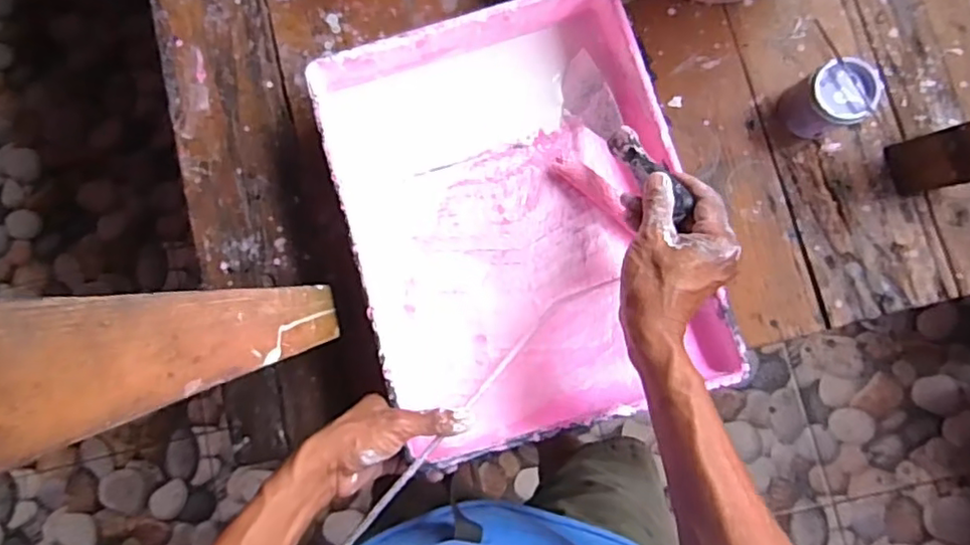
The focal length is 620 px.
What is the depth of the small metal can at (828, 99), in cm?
55.0
